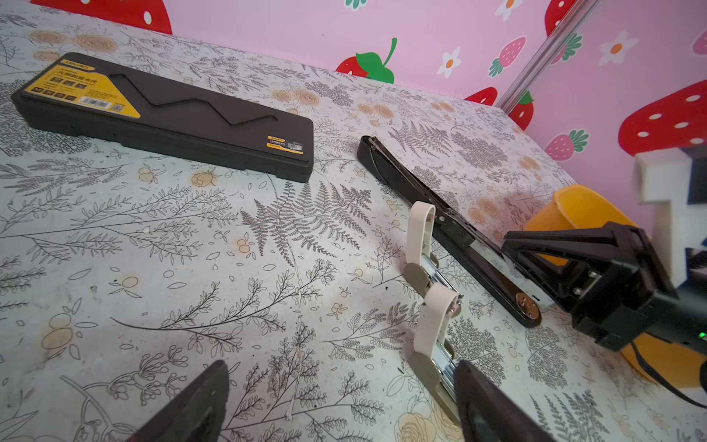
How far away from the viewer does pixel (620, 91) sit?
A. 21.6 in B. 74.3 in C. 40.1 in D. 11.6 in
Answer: A.
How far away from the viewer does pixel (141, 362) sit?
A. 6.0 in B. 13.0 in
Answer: A.
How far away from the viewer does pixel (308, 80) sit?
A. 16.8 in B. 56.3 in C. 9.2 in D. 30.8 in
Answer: A.
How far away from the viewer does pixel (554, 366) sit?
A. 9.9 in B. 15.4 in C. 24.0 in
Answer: A.
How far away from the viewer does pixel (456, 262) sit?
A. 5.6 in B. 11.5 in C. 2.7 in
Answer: B.
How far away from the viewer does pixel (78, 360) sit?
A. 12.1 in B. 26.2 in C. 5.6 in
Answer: C.
